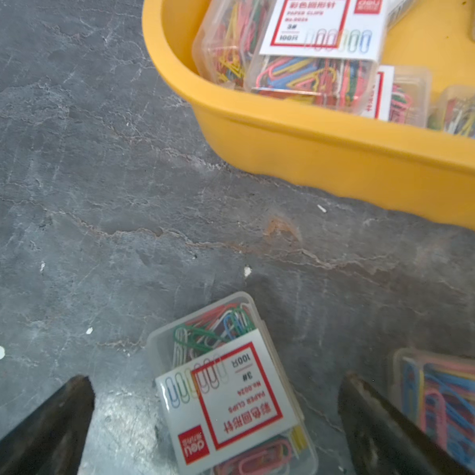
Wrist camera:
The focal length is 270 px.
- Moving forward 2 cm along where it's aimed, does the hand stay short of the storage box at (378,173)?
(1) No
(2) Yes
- (2) Yes
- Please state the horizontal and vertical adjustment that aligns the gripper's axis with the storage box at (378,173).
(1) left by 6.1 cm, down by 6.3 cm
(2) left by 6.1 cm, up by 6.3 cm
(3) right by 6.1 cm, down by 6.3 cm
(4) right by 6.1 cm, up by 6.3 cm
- (4) right by 6.1 cm, up by 6.3 cm
